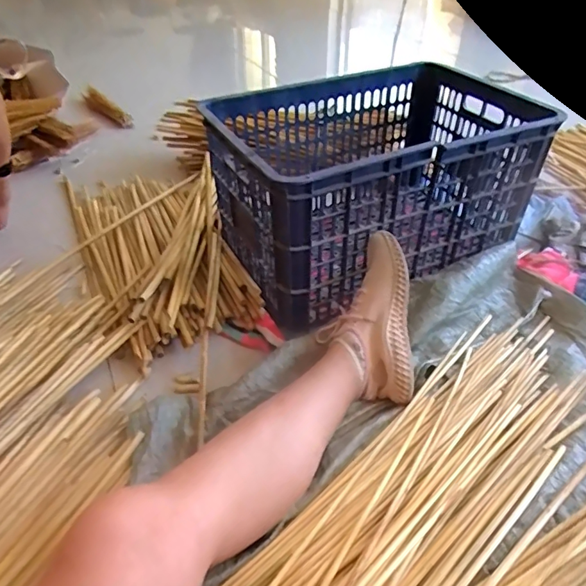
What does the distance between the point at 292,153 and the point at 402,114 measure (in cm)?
24.9

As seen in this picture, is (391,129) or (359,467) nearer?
(359,467)

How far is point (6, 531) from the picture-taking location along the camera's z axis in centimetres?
54.3

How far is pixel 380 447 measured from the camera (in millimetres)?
604

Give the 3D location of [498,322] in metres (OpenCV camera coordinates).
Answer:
(0.324, 0.046, 0.771)

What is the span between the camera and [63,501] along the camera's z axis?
570 millimetres

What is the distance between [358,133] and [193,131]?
469 mm

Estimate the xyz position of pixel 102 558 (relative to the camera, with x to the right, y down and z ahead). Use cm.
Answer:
(-14.4, 20.2, 37.1)

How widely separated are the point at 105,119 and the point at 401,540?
4.723 ft

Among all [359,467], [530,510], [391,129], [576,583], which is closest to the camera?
[576,583]

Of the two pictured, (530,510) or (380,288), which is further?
(380,288)

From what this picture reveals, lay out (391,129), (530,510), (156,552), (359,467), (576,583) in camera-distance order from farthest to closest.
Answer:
1. (391,129)
2. (359,467)
3. (530,510)
4. (576,583)
5. (156,552)

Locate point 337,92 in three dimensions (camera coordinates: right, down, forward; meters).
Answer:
(0.082, -0.370, 0.904)

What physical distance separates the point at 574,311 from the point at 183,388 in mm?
605

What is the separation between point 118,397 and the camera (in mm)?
699

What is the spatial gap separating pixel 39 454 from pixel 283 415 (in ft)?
1.054

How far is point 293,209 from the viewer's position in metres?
0.622

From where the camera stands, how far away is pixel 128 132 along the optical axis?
145.8 centimetres

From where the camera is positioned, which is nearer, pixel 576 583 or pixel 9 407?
pixel 576 583

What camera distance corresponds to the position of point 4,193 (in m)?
0.979

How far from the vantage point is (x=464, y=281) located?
776 mm

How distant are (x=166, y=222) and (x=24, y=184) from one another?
45.1 cm

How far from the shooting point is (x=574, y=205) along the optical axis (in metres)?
1.088
